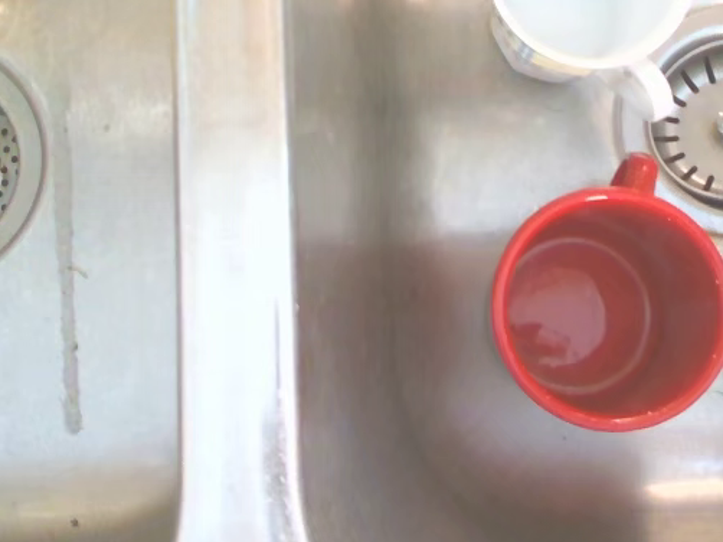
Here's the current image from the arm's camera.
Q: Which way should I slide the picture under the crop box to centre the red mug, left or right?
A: Left
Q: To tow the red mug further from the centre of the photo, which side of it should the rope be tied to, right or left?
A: Right
